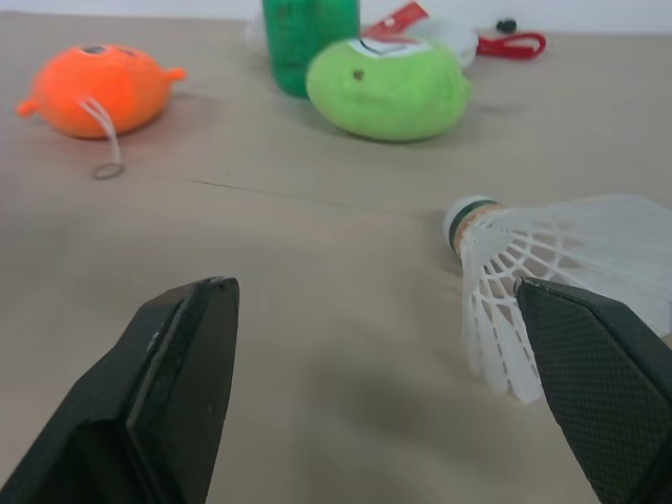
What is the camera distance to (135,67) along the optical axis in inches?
10.82

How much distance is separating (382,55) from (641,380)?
9.12 inches

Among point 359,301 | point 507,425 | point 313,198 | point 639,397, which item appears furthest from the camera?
point 313,198

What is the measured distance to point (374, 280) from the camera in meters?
0.177

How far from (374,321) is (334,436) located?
5.0 centimetres

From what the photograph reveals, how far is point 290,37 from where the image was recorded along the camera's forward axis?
1.013 ft

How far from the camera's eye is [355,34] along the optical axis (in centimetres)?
32.6

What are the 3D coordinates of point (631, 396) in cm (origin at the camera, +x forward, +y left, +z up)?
(6.2, -4.5, -2.2)

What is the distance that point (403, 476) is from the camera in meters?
0.108

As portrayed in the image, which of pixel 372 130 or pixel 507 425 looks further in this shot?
pixel 372 130

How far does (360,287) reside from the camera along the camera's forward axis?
17.3 centimetres

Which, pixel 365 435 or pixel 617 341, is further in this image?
pixel 365 435

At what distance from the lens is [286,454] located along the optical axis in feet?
0.362

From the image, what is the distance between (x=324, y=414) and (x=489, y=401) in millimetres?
52

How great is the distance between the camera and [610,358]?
6.7 centimetres

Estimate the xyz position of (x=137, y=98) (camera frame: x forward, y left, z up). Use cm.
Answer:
(27.6, 13.6, 10.6)

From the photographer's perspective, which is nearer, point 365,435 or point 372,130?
point 365,435

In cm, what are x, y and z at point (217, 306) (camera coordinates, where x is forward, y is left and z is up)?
(8.1, 2.4, -1.0)

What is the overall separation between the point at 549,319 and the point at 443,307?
7.9 centimetres

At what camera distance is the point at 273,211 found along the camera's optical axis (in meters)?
0.220

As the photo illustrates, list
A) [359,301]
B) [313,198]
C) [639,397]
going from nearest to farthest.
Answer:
1. [639,397]
2. [359,301]
3. [313,198]
